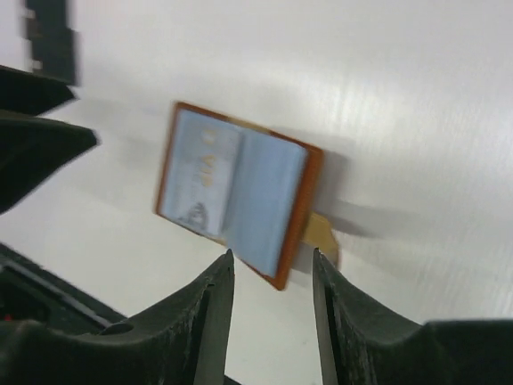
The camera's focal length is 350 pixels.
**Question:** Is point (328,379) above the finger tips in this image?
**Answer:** No.

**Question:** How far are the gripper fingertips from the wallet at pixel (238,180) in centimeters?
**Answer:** 13.6 cm.

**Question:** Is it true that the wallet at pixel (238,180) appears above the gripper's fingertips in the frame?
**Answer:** Yes.

